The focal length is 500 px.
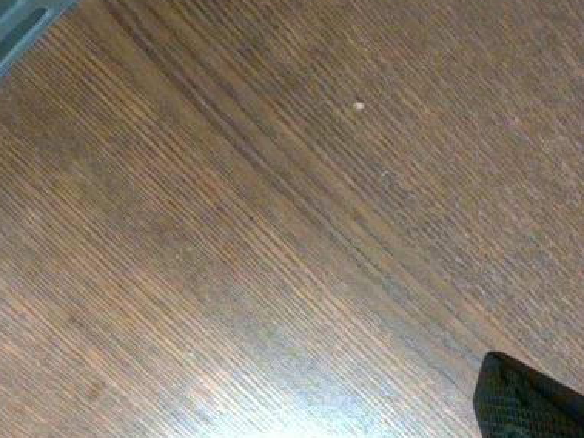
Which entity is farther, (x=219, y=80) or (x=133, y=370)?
(x=133, y=370)

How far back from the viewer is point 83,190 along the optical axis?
0.184 m

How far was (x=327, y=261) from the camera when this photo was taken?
0.657 feet

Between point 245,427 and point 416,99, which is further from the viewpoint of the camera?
point 245,427

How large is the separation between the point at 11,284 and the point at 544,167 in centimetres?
21.3

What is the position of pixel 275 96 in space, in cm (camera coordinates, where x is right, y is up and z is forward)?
(-0.7, 4.5, 18.5)

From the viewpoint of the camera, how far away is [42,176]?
0.596 feet

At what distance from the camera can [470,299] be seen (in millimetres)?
209

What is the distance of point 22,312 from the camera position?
0.630ft

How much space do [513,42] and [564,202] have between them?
0.064 m

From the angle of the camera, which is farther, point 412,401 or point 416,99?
point 412,401

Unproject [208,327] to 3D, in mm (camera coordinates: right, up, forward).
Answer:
(-34, -44, 201)

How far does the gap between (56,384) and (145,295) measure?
56mm

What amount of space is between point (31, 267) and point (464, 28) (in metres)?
0.187

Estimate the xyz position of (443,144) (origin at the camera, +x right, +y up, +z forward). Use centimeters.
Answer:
(5.6, 2.8, 19.5)

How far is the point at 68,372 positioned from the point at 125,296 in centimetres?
4.2

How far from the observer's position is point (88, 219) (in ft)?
0.613

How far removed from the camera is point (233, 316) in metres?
0.201

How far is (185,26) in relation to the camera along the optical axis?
0.176 meters

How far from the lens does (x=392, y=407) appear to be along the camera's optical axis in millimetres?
216

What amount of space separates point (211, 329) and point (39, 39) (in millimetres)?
129
